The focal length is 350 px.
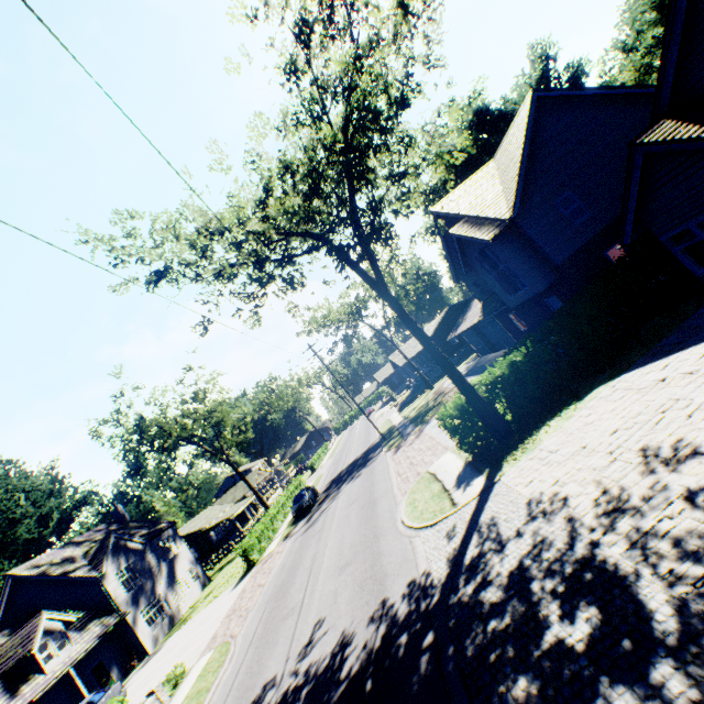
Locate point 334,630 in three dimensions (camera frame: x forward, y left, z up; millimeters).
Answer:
(10141, 491, -8033)

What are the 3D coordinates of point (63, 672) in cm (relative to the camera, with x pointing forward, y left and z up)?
(2044, 1677, -1862)

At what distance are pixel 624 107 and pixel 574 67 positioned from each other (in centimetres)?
3660

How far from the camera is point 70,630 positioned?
948 inches

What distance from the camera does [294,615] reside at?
1323 cm

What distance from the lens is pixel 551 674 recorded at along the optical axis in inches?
193

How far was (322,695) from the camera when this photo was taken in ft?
26.5

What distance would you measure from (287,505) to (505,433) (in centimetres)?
3051

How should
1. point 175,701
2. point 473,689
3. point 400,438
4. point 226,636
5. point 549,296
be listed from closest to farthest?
point 473,689 < point 175,701 < point 226,636 < point 549,296 < point 400,438

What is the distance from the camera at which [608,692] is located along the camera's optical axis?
14.0 feet

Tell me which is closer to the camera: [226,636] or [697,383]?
[697,383]

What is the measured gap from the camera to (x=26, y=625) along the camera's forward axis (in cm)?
2164

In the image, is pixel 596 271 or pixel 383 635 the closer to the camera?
pixel 383 635

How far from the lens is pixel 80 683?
69.5 feet

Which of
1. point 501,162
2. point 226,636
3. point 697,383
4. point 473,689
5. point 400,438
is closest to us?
point 473,689

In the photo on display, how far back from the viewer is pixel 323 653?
31.2 ft

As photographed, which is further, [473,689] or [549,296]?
[549,296]

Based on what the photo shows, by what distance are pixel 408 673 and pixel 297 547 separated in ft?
55.4

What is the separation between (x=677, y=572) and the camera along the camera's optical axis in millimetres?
4965

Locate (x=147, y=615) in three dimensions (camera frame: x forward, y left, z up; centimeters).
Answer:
(2764, 1602, -2069)

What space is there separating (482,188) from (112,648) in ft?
132

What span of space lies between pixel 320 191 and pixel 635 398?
51.6ft

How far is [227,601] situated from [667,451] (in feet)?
84.5
